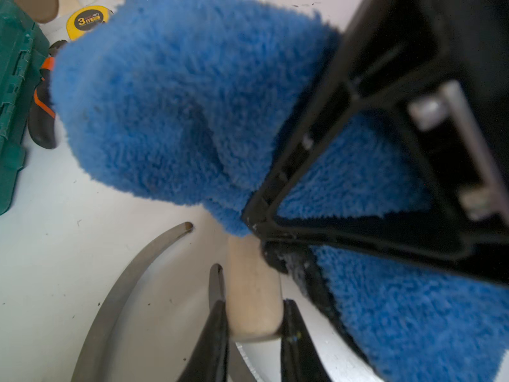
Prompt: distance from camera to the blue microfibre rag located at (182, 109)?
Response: Estimated at 5.3 cm.

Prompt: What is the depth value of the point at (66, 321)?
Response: That's 16.3 cm.

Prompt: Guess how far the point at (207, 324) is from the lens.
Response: 7.8 cm.

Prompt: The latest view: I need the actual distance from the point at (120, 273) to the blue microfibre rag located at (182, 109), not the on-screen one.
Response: Roughly 17.2 cm.

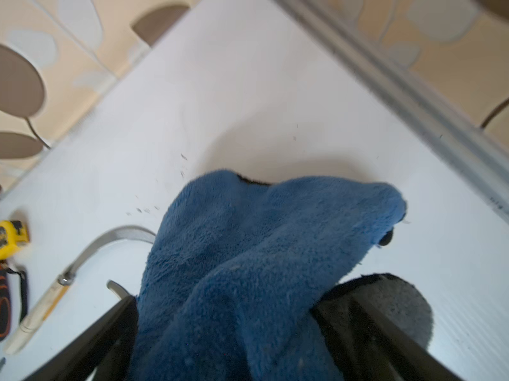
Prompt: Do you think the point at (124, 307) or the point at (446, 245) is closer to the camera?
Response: Looks like the point at (124, 307).

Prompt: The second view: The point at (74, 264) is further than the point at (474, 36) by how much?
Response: Estimated 14.3 cm.

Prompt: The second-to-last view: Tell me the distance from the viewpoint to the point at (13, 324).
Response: The camera is 16.4 cm from the point at (13, 324).

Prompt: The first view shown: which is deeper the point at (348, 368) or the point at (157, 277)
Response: The point at (157, 277) is deeper.

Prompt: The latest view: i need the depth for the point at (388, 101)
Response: Around 25.2 cm.

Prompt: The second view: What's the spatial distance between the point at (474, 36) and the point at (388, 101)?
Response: It's about 8.1 cm.

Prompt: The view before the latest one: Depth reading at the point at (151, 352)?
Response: 15.2 cm from the camera.

